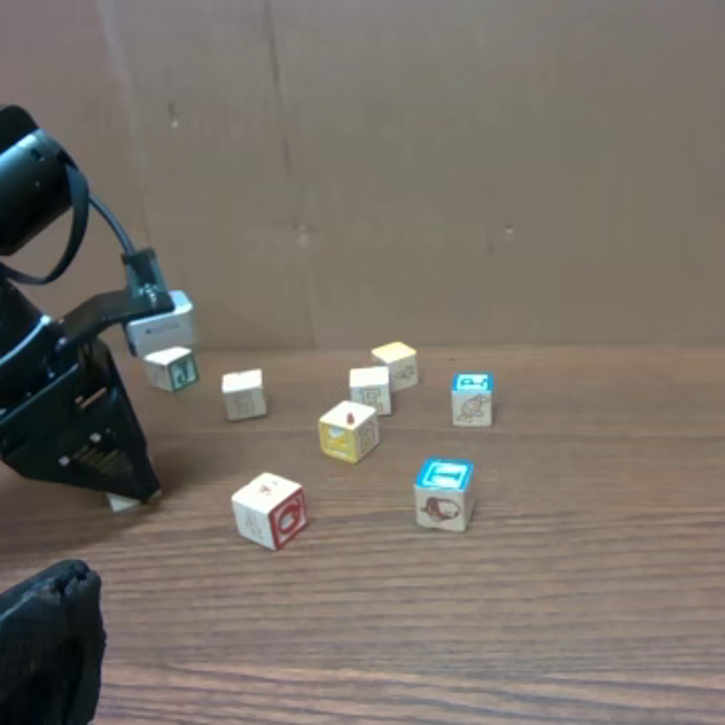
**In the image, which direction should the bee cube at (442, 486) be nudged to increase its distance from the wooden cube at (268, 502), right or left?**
right

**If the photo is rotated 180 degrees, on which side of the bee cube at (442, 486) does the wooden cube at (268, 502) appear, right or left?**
right

